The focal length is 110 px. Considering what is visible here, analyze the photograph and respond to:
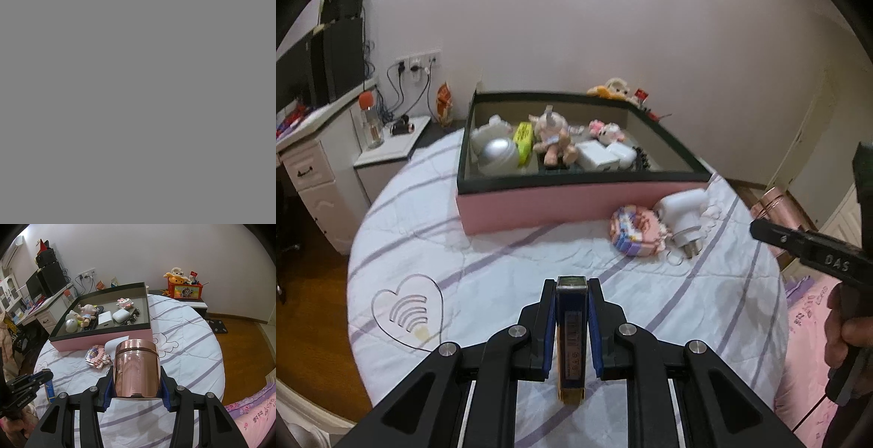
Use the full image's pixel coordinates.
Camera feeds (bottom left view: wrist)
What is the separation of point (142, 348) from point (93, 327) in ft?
0.756

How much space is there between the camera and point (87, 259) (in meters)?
0.830

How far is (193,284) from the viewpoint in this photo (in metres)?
0.816

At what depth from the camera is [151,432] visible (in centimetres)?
11.8

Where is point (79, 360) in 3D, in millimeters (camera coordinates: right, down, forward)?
(-139, 45, 233)

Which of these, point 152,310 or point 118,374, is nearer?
point 118,374

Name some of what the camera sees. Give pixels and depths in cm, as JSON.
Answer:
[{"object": "rose-gold metal canister", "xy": [137, 368], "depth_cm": 8.3}, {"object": "white charger", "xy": [105, 322], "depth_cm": 26.8}]

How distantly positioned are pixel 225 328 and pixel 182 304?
1.320m

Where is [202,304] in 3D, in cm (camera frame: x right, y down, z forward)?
(62.7, -35.3, 81.6)

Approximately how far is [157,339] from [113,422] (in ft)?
0.624

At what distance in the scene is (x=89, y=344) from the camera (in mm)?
232

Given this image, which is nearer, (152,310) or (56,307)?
(152,310)

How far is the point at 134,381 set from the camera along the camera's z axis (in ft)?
0.256

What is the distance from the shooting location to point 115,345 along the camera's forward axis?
18.9cm

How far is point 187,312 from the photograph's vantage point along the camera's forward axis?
0.908 ft

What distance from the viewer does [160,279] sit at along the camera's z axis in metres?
1.004

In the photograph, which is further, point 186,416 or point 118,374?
point 118,374

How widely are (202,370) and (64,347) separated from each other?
33.6 centimetres
